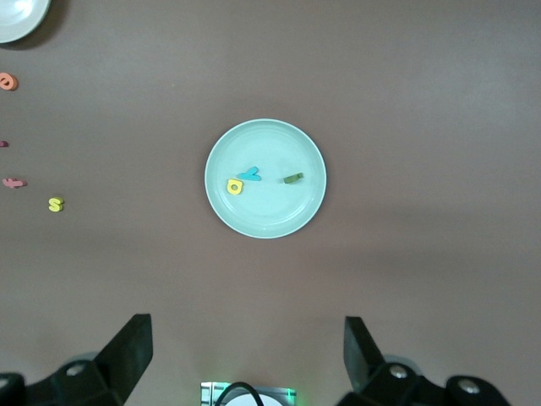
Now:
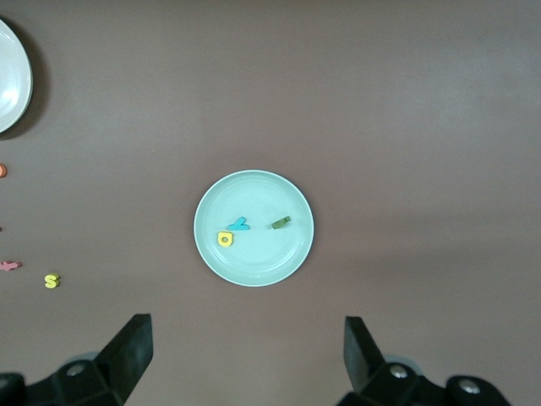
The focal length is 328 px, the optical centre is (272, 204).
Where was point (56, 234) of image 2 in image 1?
[64, 158]
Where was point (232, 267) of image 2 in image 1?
[238, 216]
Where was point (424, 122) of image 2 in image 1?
[456, 95]
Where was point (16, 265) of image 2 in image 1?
[21, 183]
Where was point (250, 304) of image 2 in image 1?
[250, 255]
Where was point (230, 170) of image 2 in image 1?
[249, 117]
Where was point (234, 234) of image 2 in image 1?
[244, 183]
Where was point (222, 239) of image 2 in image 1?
[232, 187]
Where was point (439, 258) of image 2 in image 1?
[444, 236]
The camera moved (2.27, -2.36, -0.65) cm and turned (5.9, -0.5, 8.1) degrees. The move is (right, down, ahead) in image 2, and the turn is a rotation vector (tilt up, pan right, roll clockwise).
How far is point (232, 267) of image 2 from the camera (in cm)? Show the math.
Match in image 1: (238, 216)
Lens distortion: small
Corrected for the turn = (238, 216) rotated by (-5.9, 0.5, -8.1) degrees = (245, 254)
Shift in x = 245 − 232 = 13 px
Pixels from centre = 245 − 272 = -27 px
Depth = (focal length × move right − pixels from centre × move ahead) ÷ shift = (328 × 2.27 − (-27) × (-0.65)) ÷ 13 = (744.56 − 17.55) ÷ 13 = 727.01 ÷ 13 = 55.9 cm
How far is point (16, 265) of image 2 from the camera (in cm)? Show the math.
Match in image 1: (21, 183)
Lens distortion: small
Corrected for the turn = (21, 183) rotated by (-5.9, 0.5, -8.1) degrees = (26, 252)
Shift in y = 252 − 265 = -13 px
Pixels from centre = 252 − 204 = 48 px
Depth = (focal length × move down − pixels from centre × move ahead) ÷ shift = (328 × (-2.36) − 48 × (-0.65)) ÷ (-13) = (-774.08 − (-31.2)) ÷ (-13) = -742.88 ÷ (-13) = 57.1 cm
